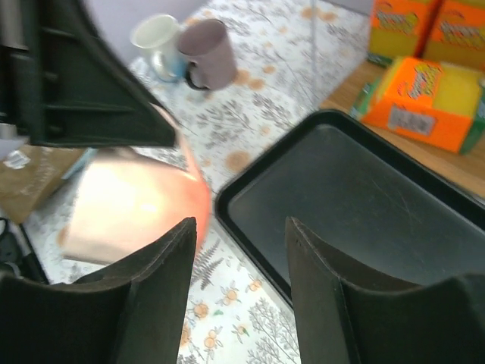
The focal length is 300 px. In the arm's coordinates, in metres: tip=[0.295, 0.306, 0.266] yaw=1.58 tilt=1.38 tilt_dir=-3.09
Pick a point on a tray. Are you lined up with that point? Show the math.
Tray: at (332, 174)
Going straight down, the gripper lands at: (291, 297)
Error right in the image ≈ 0.070 m
Error up in the image ≈ 0.160 m
Image right, in the arm's axes = (cos(yaw), sin(yaw)) = (cos(1.58), sin(1.58)) = (-0.009, 1.000)
Image up, in the arm's axes = (-sin(yaw), cos(yaw)) = (-1.000, -0.009)
Move = error right × image right + error up × image up = 0.070 × (-0.009, 1.000) + 0.160 × (-1.000, -0.009) = (-0.161, 0.069) m
New position = tip + move = (0.295, 0.306) + (-0.161, 0.069) = (0.134, 0.375) m
Length of the move = √((-0.161)² + 0.069²) = 0.175 m
Lined up (within 0.02 m)? 0.175 ≥ 0.02, so no
